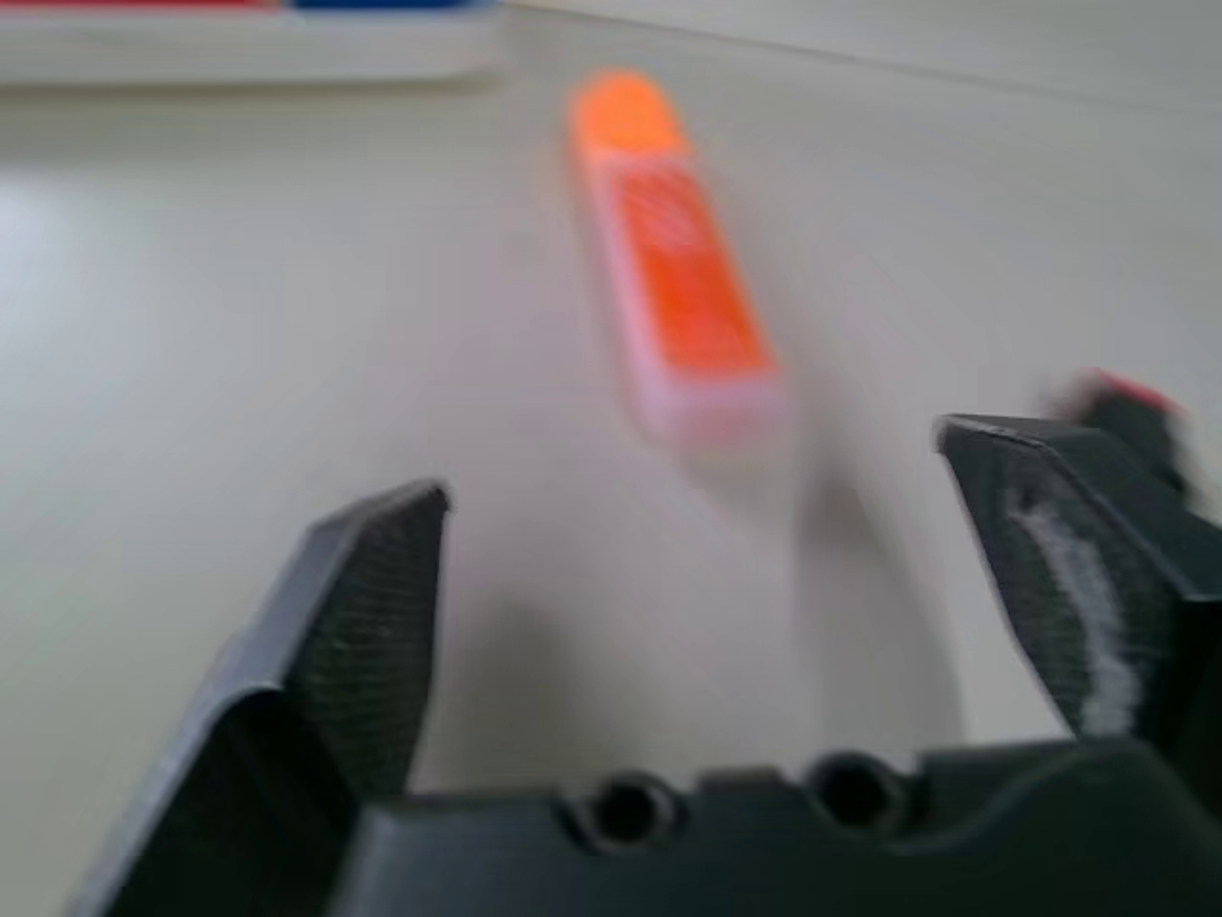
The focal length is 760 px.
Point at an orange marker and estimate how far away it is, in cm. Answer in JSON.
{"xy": [701, 367], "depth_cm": 13.0}
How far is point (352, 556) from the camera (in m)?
0.076
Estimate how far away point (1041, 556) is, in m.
0.077
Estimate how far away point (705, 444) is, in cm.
13.4
